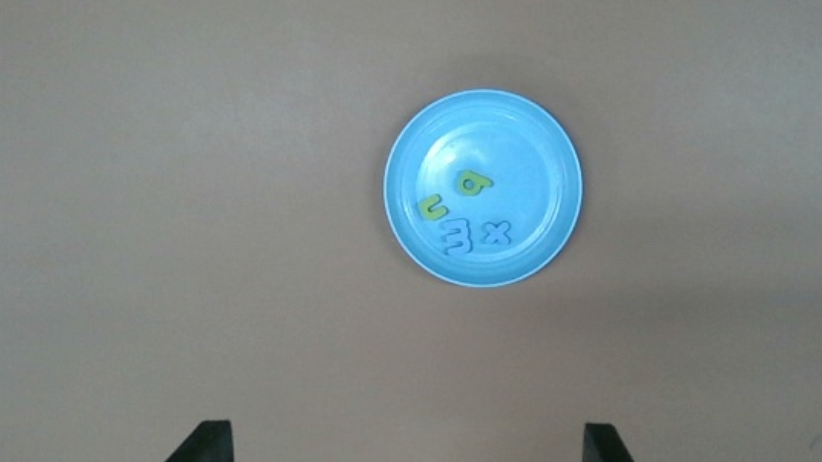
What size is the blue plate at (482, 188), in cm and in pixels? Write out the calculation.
True span ≈ 20.0 cm
Edge pixels: (412, 258), (552, 118)
Span in pixels = √((552 - 412)² + (258 - 118)²) = 198 px
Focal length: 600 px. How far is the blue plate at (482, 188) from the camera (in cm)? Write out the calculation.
Depth = focal length · true span / span in pixels = 600 · 20.0 / 198 = 60.6 cm
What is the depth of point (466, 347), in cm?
64.6
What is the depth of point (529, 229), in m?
0.621
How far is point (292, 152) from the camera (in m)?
0.628
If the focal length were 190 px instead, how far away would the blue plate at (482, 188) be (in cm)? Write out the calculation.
Depth = focal length · true span / span in pixels = 190 · 20.0 / 198 = 19.2 cm
